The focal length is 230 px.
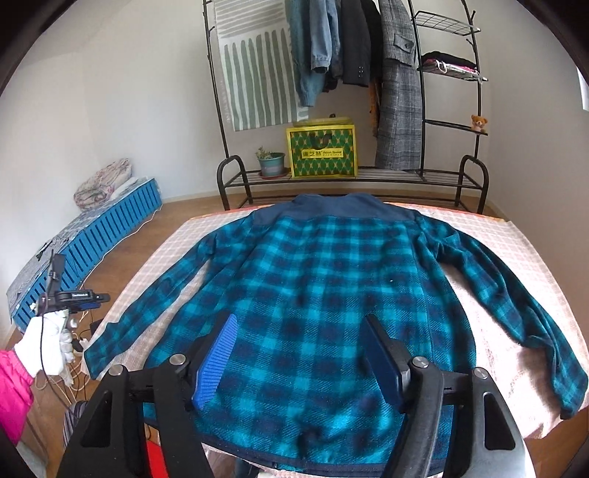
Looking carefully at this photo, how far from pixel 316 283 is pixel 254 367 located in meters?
0.166

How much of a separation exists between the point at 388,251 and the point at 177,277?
43.2 centimetres

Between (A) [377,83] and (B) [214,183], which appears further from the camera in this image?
(B) [214,183]

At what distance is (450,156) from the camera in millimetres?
1131

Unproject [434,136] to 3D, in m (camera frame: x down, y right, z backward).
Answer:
(-0.765, 0.877, -1.102)

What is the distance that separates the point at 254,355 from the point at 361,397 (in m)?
0.142

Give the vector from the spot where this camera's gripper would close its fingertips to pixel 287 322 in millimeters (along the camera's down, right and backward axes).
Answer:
(56, -14, -178)

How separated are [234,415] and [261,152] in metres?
1.171

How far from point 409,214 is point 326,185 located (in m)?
0.992

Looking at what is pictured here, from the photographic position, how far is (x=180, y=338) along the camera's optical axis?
301 mm

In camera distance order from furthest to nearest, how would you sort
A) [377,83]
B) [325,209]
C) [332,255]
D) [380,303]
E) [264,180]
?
1. [264,180]
2. [377,83]
3. [325,209]
4. [332,255]
5. [380,303]

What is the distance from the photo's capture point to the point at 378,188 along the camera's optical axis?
1.306m

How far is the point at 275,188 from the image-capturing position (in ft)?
4.941

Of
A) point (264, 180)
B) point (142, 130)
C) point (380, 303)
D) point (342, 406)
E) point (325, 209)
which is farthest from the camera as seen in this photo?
point (142, 130)

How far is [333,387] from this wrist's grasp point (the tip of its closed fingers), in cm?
15.4

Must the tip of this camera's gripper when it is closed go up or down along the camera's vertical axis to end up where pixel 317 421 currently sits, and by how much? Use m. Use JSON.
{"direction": "down", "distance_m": 0.136}

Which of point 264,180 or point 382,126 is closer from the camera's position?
point 382,126

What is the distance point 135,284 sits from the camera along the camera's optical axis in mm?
483

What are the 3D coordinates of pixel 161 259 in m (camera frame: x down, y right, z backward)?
(0.009, -0.376, -0.553)

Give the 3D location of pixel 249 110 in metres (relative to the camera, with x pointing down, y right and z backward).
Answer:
(-0.719, -0.236, -0.935)

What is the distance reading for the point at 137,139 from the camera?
1482 mm

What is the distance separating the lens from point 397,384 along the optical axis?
0.063m

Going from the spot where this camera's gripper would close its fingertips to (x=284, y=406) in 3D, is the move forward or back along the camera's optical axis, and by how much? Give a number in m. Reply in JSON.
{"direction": "forward", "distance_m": 0.080}

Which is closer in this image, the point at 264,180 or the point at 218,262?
the point at 218,262

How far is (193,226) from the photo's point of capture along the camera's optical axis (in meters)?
0.676

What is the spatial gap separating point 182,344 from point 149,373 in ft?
0.890

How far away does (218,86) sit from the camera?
93.3cm
